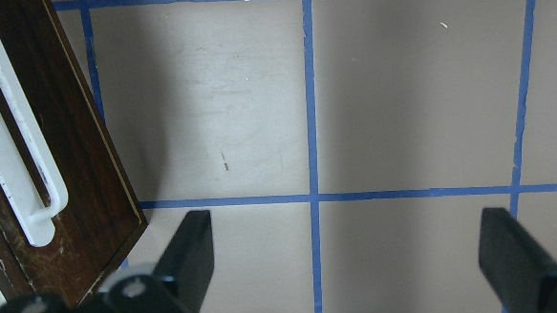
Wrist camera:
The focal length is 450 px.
Which way is the handle from the fingertips, left or right, and how far? A rough figure will do.
234 millimetres to the left

How much does the wrist need to advance for the fingertips to be even with the handle? A rough figure will do.
169 millimetres

